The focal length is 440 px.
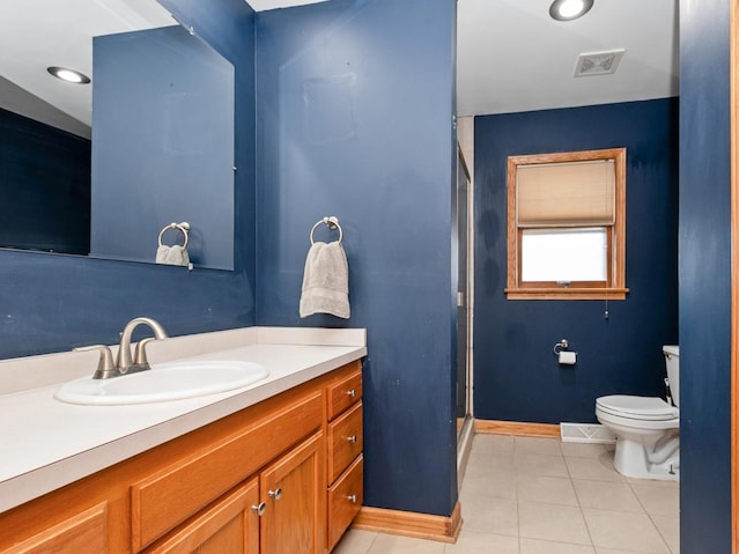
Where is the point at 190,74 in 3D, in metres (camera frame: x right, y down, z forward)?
(-0.71, -0.80, 1.76)

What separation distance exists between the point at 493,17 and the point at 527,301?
1921mm

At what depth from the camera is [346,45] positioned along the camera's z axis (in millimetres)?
2017

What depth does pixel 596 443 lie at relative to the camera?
3121 mm

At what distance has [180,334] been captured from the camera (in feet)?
5.37

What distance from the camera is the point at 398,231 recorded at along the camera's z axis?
76.4 inches

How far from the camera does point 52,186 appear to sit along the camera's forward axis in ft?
3.91

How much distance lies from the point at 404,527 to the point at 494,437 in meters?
1.55

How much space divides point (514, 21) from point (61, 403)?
2473 millimetres

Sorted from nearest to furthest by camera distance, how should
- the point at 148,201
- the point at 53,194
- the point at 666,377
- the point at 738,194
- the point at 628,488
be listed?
the point at 738,194 → the point at 53,194 → the point at 148,201 → the point at 628,488 → the point at 666,377

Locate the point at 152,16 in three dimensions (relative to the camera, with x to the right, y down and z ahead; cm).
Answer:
(-76, -91, 155)

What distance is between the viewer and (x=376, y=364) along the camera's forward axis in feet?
6.44

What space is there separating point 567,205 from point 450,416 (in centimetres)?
213

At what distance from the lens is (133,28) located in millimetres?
1474

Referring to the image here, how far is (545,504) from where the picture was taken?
2.20 meters

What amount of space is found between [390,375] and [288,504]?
0.78 m

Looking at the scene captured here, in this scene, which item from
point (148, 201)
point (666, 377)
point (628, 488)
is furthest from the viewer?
point (666, 377)

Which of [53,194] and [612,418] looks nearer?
[53,194]

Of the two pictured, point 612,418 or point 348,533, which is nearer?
point 348,533

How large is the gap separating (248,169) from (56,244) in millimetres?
1006

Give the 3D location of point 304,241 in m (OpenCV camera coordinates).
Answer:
(-0.30, -0.17, 2.05)

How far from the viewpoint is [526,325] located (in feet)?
10.9
